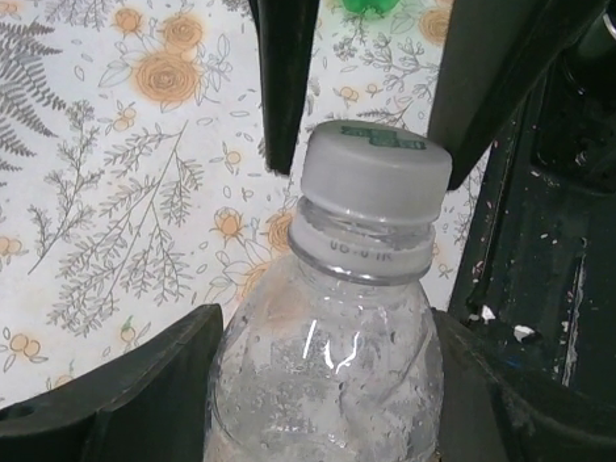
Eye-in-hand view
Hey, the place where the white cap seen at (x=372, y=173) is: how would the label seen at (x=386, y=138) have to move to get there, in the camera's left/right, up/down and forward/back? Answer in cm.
Left 0.4 centimetres, then down 0.9 centimetres, then back 1.1 centimetres

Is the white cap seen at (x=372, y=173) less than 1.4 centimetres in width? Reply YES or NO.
NO

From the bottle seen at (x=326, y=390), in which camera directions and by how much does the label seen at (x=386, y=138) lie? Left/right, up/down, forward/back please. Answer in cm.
Right 1.2 centimetres, then up 5.2 centimetres, then back 0.2 centimetres

